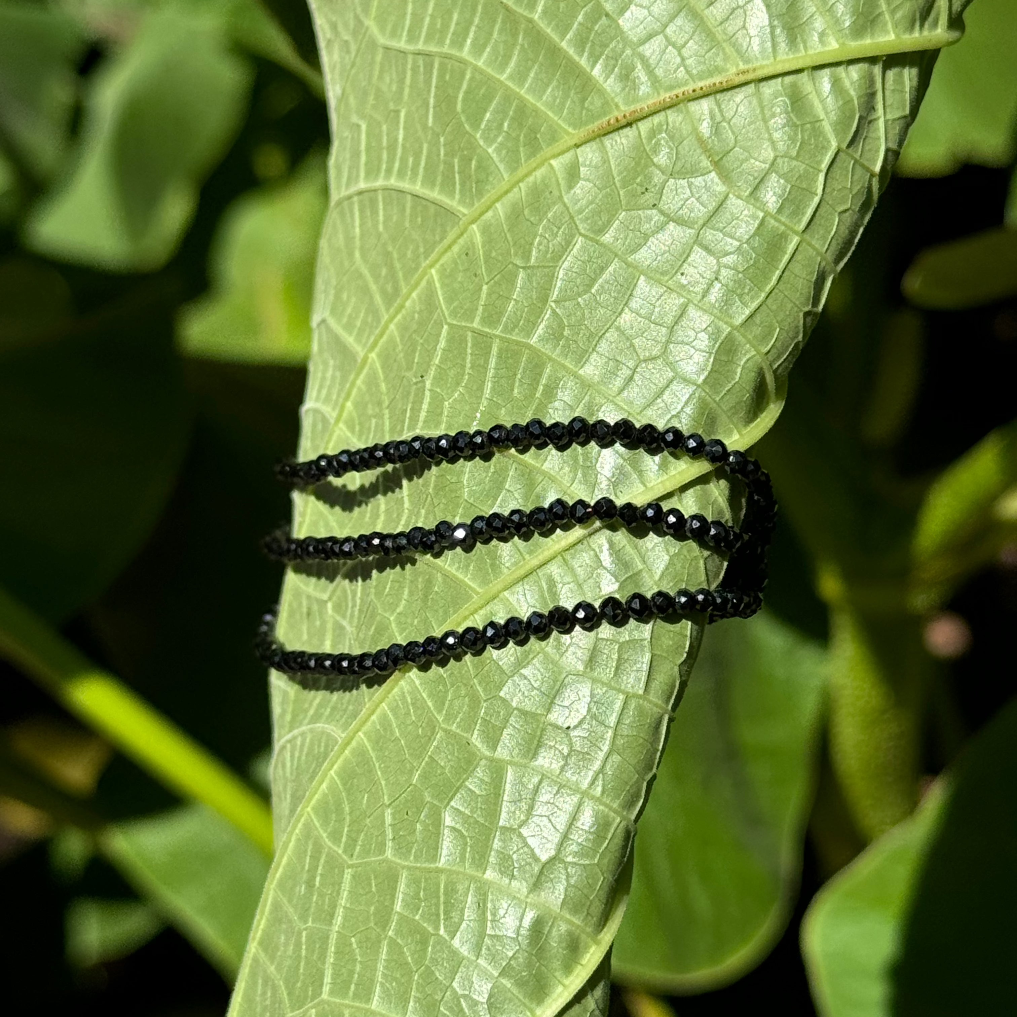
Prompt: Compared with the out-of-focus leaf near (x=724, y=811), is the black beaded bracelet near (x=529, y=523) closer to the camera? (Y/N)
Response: Y.

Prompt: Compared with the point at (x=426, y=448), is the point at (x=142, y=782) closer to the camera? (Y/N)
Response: N.

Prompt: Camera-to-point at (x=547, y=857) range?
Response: 18.1 centimeters.

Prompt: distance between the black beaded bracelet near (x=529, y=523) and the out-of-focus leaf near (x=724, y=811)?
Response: 11.1 centimeters.

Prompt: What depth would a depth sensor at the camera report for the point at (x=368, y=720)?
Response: 19.7 centimeters.

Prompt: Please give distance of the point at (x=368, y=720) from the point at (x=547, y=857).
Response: 2.9 centimeters.

